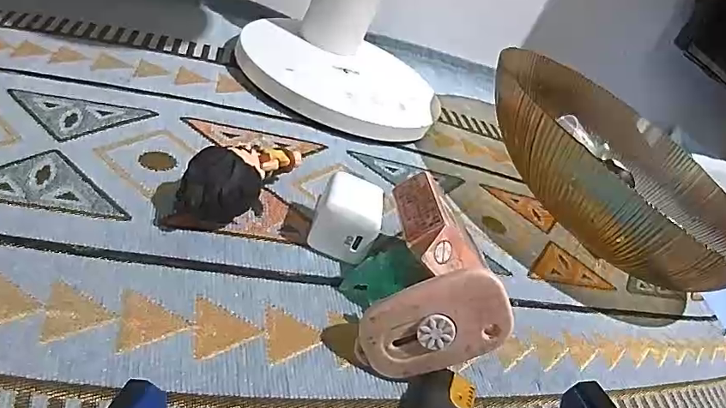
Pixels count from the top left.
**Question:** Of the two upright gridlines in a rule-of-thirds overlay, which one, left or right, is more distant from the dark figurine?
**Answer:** Right

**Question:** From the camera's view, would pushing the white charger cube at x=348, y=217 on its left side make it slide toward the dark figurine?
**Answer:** No

